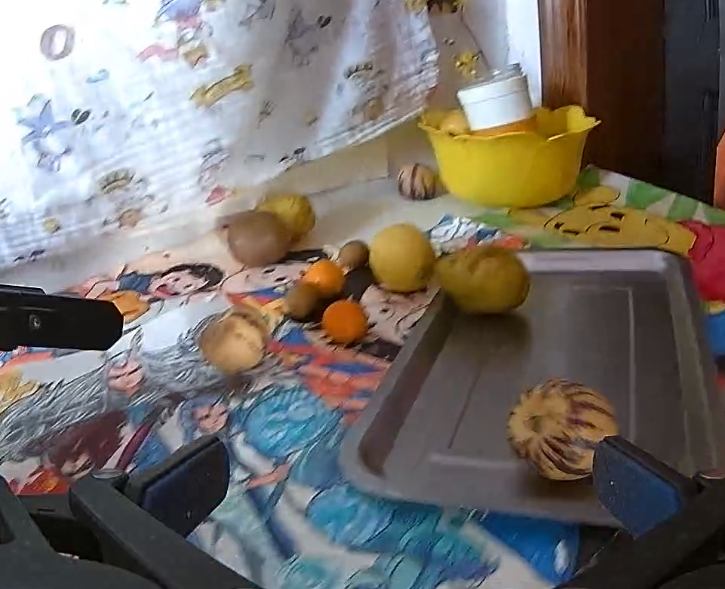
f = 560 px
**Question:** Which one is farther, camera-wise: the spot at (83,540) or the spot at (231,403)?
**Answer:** That's the spot at (231,403).

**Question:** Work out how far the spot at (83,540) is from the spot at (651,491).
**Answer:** Just about 103mm.

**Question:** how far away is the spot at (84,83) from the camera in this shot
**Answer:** It's roughly 456mm from the lens.

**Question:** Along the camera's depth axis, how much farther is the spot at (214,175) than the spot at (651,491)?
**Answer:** Roughly 477mm.

